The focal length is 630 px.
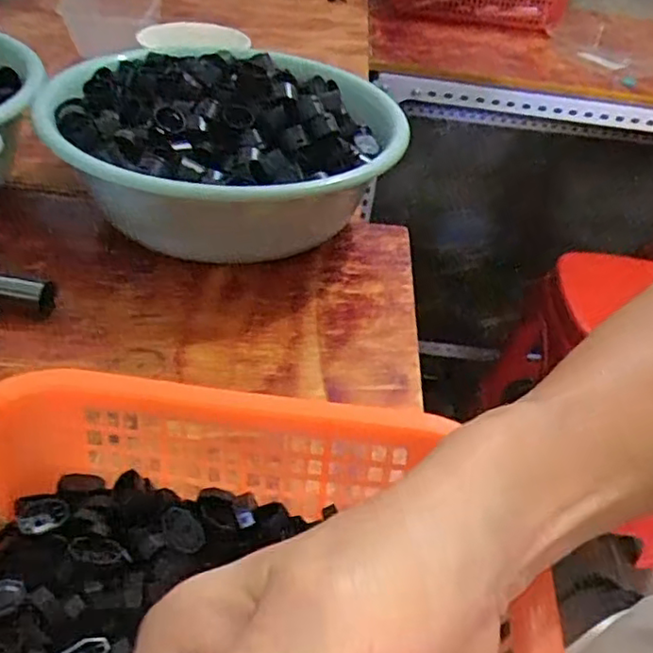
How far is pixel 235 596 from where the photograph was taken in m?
0.14

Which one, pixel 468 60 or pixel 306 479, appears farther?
pixel 468 60

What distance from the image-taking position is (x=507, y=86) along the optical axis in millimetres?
1003

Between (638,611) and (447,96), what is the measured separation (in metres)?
0.81

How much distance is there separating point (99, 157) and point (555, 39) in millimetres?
960

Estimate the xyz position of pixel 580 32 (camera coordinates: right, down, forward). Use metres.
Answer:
(0.464, -0.536, 1.155)

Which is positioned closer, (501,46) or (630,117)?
(630,117)

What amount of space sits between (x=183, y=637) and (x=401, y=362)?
322mm

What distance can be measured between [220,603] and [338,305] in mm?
360

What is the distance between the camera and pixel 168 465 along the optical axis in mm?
302

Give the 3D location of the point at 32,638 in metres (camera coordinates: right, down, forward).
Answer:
(-0.116, 0.123, 0.249)

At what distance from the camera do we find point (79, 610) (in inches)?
10.18

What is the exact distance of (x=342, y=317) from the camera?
1.583ft

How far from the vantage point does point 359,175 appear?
18.36 inches

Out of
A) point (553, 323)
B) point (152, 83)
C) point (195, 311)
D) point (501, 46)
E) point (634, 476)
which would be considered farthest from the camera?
point (553, 323)

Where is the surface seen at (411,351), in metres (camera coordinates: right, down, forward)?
(0.062, 0.018, 0.457)

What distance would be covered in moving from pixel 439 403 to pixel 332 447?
3.487 ft

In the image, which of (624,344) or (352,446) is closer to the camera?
(624,344)

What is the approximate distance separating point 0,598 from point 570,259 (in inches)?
40.26

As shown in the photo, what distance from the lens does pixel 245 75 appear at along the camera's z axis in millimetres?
543

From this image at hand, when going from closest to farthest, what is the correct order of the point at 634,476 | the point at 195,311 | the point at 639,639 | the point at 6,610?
1. the point at 634,476
2. the point at 6,610
3. the point at 639,639
4. the point at 195,311

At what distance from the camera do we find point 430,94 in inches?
38.34

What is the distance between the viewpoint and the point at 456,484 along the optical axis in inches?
6.89
